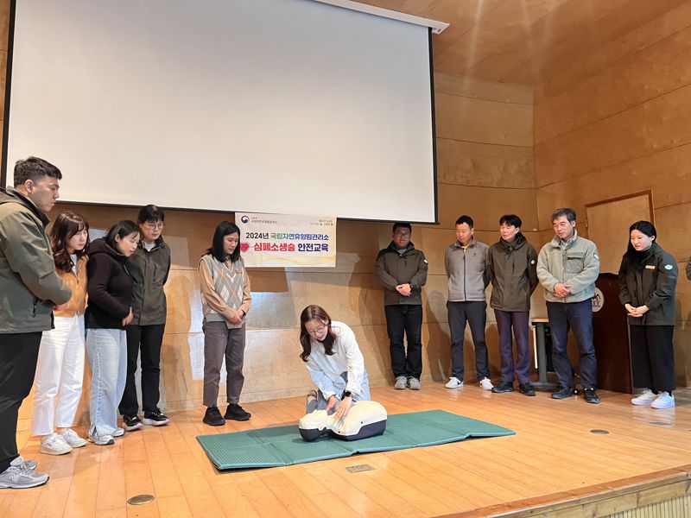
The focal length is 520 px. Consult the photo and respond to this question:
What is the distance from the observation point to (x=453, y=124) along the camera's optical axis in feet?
17.7

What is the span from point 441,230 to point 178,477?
3.60 metres

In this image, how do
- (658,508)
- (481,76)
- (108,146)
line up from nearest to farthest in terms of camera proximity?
(658,508), (108,146), (481,76)

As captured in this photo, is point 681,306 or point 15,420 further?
point 681,306

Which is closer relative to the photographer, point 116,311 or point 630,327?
point 116,311

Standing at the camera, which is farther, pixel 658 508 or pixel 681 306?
pixel 681 306

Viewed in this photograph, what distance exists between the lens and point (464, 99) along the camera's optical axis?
18.0 feet

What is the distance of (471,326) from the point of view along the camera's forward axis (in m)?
4.56

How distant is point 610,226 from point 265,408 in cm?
358

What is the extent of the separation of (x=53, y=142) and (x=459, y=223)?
125 inches

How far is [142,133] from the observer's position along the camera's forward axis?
363 centimetres

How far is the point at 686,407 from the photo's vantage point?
3480 millimetres

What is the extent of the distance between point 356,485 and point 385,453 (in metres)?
0.47

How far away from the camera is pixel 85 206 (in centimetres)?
372

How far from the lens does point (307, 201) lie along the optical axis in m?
4.12

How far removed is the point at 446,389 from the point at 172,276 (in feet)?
8.07

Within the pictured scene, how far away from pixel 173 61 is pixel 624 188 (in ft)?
13.3

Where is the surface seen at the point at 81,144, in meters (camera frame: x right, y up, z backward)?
(-1.76, 0.76, -3.44)

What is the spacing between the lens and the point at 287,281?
4.46 m

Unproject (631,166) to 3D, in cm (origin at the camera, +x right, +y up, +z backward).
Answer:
(262, 85, -473)

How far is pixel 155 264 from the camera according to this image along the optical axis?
3.35 meters

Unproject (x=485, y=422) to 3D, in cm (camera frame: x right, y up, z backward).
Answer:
(85, -99, -313)

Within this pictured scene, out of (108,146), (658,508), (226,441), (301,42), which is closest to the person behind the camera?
(658,508)
